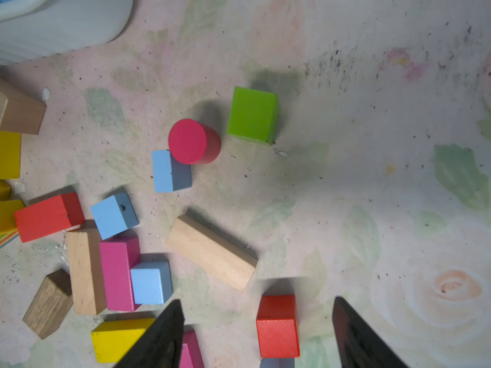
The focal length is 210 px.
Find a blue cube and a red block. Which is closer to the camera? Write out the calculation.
Blue cube: at (114, 213), depth ≈ 18.4 cm
Red block: at (276, 317), depth ≈ 15.5 cm
Comparison: 15.5 < 18.4
Closer to the camera: red block
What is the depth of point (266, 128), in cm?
14.0
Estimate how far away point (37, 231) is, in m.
0.199
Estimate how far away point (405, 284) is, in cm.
16.4
